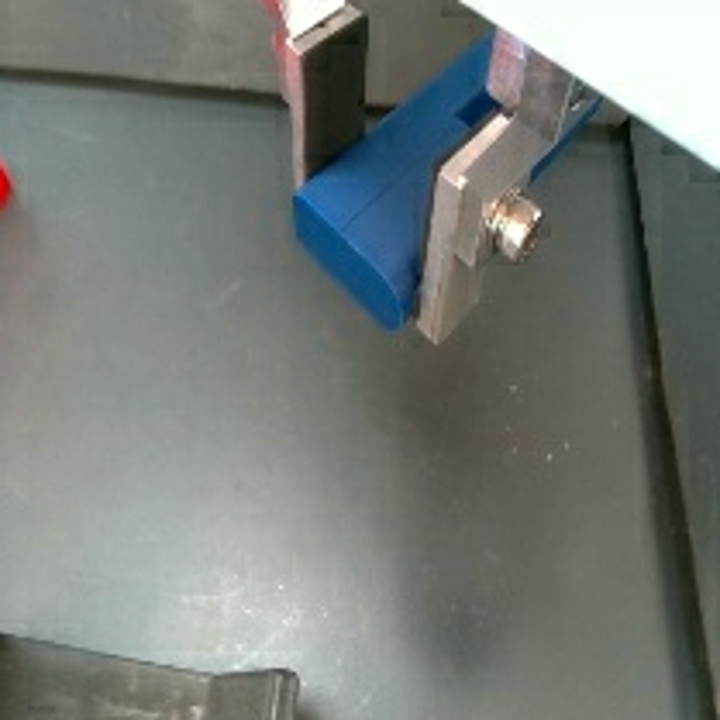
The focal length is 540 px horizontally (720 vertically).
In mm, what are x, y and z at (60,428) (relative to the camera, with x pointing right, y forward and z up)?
(-118, 208, -20)

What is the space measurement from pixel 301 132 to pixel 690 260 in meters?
0.160

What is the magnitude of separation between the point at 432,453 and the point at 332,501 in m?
0.039

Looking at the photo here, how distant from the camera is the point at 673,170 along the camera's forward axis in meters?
0.230

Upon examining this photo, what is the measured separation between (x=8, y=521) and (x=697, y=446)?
245mm

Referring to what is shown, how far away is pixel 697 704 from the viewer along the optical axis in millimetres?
167

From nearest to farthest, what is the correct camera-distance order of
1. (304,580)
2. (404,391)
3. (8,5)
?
(304,580) < (404,391) < (8,5)

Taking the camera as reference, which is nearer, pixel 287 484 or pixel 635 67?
pixel 635 67

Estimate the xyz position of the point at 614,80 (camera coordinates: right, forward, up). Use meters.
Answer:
(0.033, 0.070, 0.027)

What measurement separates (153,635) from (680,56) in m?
0.182

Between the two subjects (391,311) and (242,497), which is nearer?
(391,311)

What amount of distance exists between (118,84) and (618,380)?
0.273 metres

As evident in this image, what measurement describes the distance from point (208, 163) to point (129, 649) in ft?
0.561

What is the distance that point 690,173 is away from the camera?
0.223 meters

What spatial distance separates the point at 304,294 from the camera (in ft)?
0.763

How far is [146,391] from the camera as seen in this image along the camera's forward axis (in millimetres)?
214

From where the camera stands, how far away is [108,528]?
0.192 metres

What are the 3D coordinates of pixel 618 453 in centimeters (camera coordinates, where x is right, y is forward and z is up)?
(9.5, 20.0, -2.6)

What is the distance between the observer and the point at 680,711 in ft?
0.545

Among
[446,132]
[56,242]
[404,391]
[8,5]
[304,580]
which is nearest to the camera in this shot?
[446,132]

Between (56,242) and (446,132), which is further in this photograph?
(56,242)

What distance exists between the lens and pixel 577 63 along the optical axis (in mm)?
72

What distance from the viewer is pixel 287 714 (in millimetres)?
135
